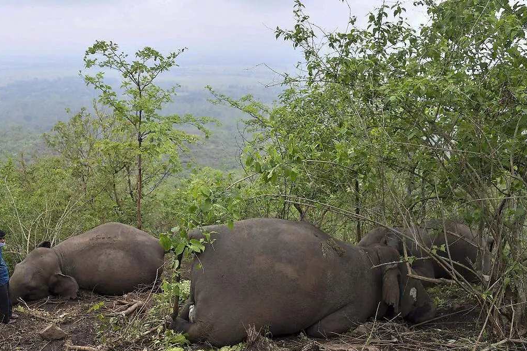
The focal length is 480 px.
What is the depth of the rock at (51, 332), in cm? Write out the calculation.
Edge pixels: (39, 335), (65, 331)
Actual span ≈ 32.5 cm
Apparent span = sqrt((65 - 39)^2 + (335 - 331)^2) = 26 px
Distance from the camera = focal length * actual span / apparent span = 480 * 32.5 / 26 = 600.0 cm
